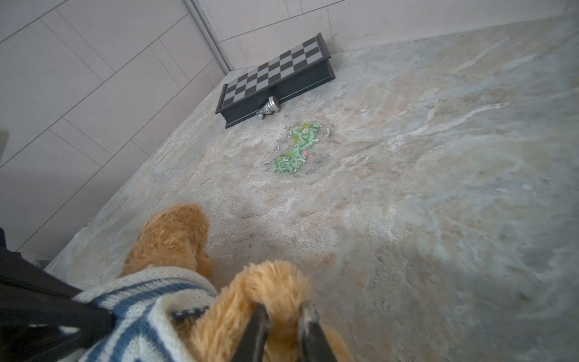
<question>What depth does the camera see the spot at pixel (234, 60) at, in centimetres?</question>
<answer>67.7cm</answer>
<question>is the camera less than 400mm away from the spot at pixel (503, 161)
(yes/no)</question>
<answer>yes</answer>
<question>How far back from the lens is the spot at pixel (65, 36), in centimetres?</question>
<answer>45.3cm</answer>
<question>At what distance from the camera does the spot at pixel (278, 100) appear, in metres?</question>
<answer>0.404m</answer>
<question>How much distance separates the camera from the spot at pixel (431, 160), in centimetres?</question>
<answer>21.8cm</answer>
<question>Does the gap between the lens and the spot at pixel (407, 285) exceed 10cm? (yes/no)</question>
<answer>yes</answer>
